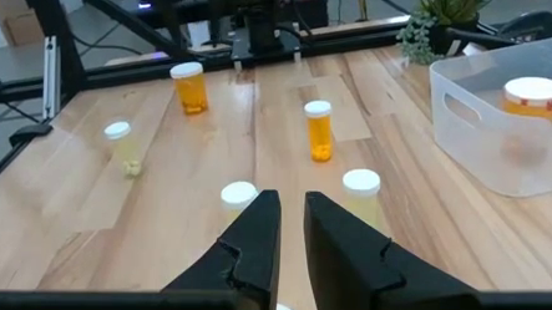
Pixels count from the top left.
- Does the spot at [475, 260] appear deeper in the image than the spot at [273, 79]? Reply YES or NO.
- NO
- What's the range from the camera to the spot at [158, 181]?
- 441 mm, roughly.
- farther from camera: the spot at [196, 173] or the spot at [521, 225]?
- The spot at [196, 173], I'd say.
